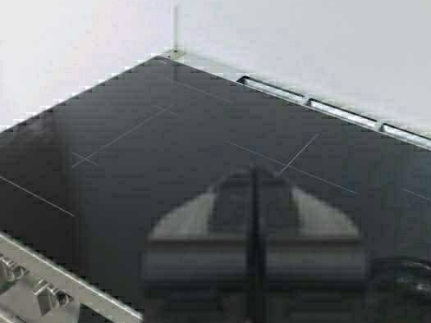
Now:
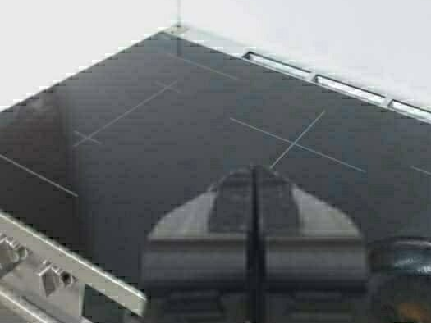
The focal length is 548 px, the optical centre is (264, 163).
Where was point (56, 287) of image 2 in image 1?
[51, 307]
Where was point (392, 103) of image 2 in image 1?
[384, 127]
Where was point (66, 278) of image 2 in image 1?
[62, 298]
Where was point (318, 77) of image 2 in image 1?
[312, 101]
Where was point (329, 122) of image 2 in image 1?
[322, 145]
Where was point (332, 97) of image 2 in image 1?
[325, 120]
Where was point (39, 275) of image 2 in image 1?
[35, 294]
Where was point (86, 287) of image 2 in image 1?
[82, 307]
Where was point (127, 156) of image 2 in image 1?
[124, 177]
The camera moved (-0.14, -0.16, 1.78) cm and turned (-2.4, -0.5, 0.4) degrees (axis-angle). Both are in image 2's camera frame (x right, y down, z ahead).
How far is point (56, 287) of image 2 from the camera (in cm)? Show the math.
Same point in image 1: (51, 307)
Lens distortion: small
Without the rotation = (51, 307) rotated by (2.4, 0.5, -0.4) degrees = (60, 284)
Shift in x = 60 - 56 = 4 px, too small to triangulate
Depth by eye ≈ 65.2 cm
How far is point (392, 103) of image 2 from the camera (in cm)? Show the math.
Same point in image 1: (384, 127)
Lens distortion: small
Without the rotation = (384, 127) rotated by (2.4, 0.5, -0.4) degrees = (389, 103)
Shift in x = 389 - 392 = -3 px, too small to triangulate
Depth by eye ≈ 91.7 cm
